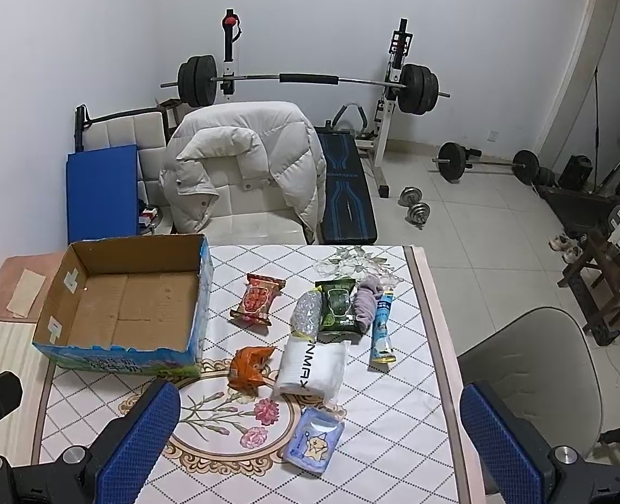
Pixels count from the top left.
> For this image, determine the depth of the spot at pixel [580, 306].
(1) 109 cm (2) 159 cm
(2) 159 cm
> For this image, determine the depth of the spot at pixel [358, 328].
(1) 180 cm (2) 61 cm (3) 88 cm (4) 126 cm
(2) 61 cm
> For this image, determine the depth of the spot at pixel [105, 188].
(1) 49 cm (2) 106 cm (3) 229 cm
(2) 106 cm
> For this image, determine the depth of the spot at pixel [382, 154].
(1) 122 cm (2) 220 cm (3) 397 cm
(2) 220 cm
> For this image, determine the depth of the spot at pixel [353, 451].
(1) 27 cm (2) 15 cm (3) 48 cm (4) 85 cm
(3) 48 cm
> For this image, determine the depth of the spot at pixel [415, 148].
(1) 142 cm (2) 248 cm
(2) 248 cm
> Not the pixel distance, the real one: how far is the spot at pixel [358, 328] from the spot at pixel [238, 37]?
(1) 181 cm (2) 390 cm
(1) 181 cm
